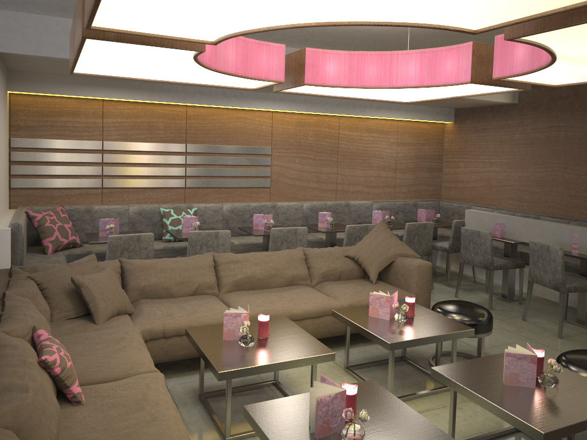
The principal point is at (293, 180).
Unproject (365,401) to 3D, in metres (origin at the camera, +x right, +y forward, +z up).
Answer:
(0.31, 2.21, -0.97)

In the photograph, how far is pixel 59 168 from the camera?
526 centimetres

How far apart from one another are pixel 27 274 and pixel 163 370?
42.5 inches

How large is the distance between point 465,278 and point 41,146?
5030 millimetres

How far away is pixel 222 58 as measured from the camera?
8.79 feet

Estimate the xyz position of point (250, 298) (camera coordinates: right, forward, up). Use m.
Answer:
(-0.31, 3.72, -0.87)

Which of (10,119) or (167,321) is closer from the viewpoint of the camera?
(167,321)

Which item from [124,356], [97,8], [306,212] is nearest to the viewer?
[97,8]

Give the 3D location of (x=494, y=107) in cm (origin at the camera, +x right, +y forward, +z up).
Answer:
(265, 668, 96)

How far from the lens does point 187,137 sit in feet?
19.2

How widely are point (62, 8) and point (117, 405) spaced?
294 cm

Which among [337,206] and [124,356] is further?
[337,206]

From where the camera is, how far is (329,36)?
175 inches

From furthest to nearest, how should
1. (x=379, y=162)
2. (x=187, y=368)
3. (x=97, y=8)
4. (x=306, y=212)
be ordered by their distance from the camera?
(x=379, y=162) > (x=306, y=212) > (x=187, y=368) > (x=97, y=8)

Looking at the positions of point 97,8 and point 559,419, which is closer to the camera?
point 97,8

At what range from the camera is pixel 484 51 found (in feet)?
9.16

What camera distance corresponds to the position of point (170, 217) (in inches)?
218

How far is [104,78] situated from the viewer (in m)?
5.24

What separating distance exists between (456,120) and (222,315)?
5.15m

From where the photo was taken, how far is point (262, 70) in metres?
2.93

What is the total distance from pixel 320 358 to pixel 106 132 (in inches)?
149

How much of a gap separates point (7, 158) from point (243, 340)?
11.2 ft

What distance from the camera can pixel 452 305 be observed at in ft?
11.7
